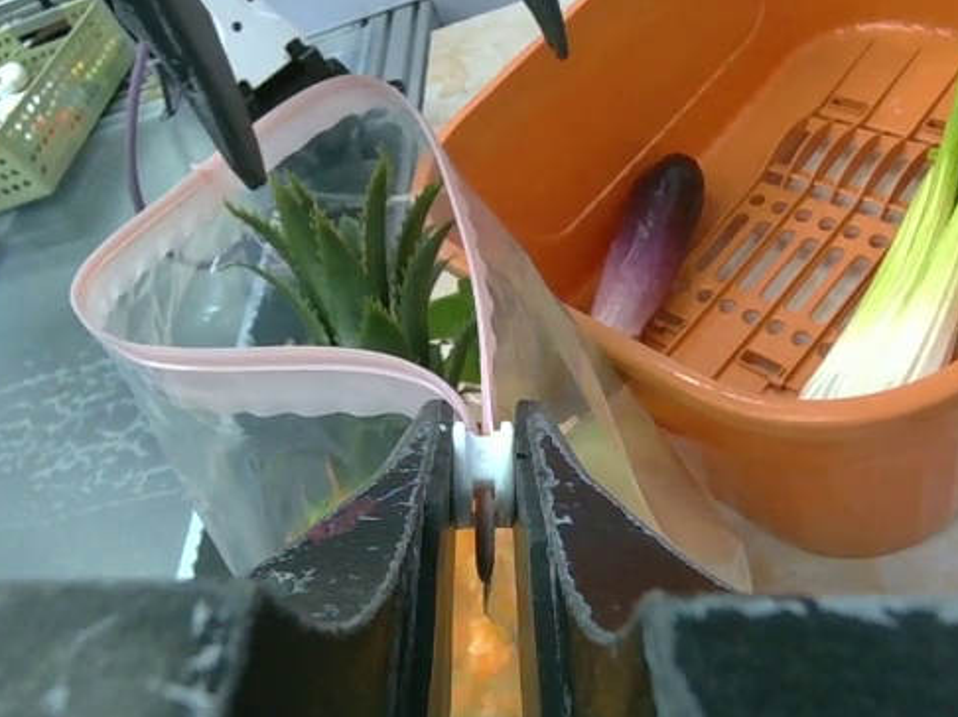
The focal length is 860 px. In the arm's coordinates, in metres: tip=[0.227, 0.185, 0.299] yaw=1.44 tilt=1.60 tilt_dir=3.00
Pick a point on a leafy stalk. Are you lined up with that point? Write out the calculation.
Leafy stalk: at (939, 257)
Where the gripper would land if lowered vertically: below the picture
Error right in the picture ≈ 0.149 m
Error up in the picture ≈ 0.203 m
Picture right, in the arm's axes = (cos(yaw), sin(yaw)) = (cos(1.44), sin(1.44)) = (0.130, 0.991)
Picture up, in the arm's axes = (-sin(yaw), cos(yaw)) = (-0.991, 0.130)
Move = error right × picture right + error up × picture up = 0.149 × (0.130, 0.991) + 0.203 × (-0.991, 0.130) = (-0.182, 0.174) m
New position = tip + move = (0.227, 0.185) + (-0.182, 0.174) = (0.045, 0.359) m
Length of the move = √((-0.182)² + 0.174²) = 0.252 m
Lined up (within 0.02 m)? 0.252 ≥ 0.02, so no
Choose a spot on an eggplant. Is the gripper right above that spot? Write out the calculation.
Eggplant: at (647, 241)
Where the gripper would land if lowered vertically: below the picture
Error right in the picture ≈ 0.012 m
Error up in the picture ≈ 0.264 m
Picture right, in the arm's axes = (cos(yaw), sin(yaw)) = (cos(1.44), sin(1.44)) = (0.130, 0.991)
Picture up, in the arm's axes = (-sin(yaw), cos(yaw)) = (-0.991, 0.130)
Move = error right × picture right + error up × picture up = 0.012 × (0.130, 0.991) + 0.264 × (-0.991, 0.130) = (-0.260, 0.046) m
New position = tip + move = (0.227, 0.185) + (-0.260, 0.046) = (-0.033, 0.231) m
Length of the move = √((-0.260)² + 0.046²) = 0.264 m
Lined up (within 0.02 m)? 0.264 ≥ 0.02, so no
